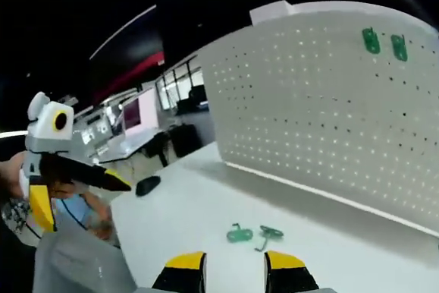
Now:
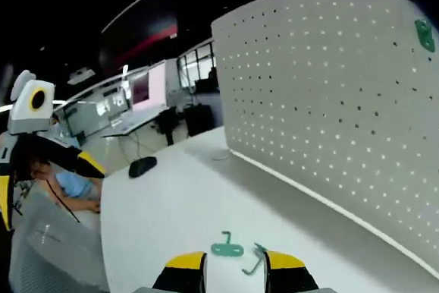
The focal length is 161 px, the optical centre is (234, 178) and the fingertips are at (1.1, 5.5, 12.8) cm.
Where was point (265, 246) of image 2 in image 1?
[270, 227]
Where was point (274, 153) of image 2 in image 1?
[266, 159]
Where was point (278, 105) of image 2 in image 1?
[265, 118]
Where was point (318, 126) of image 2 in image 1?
[303, 132]
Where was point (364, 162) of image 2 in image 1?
[349, 155]
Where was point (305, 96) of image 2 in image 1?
[289, 109]
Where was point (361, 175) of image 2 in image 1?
[347, 166]
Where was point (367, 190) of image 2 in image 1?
[355, 177]
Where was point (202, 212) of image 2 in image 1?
[211, 213]
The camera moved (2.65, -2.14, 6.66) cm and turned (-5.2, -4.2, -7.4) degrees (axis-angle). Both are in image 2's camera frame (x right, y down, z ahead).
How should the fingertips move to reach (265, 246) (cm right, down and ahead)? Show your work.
Match in image 1: (270, 227)
Lens distortion: too large to triangulate
Estimated depth: about 21.0 cm
Right of the camera: about 4.3 cm
Down from the camera: about 9.6 cm
Offset = (right, down, depth) - fingertips = (4.3, 9.6, 21.0) - (1.1, 5.5, 12.8) = (3.2, 4.1, 8.2) cm
Between the fingers? no
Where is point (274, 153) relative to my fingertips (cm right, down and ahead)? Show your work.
Match in image 1: (266, 159)
Lens distortion: small
Corrected for the turn = (266, 159) rotated by (5.2, 4.2, 7.4) degrees = (282, 149)
Shift in x = 282 - 274 = 8 px, too small to triangulate
Estimated depth: about 31.5 cm
Right of the camera: about 8.1 cm
Down from the camera: about -4.9 cm
Offset = (right, down, depth) - fingertips = (8.1, -4.9, 31.5) - (1.1, 5.5, 12.8) = (7.0, -10.4, 18.7) cm
Between the fingers? no
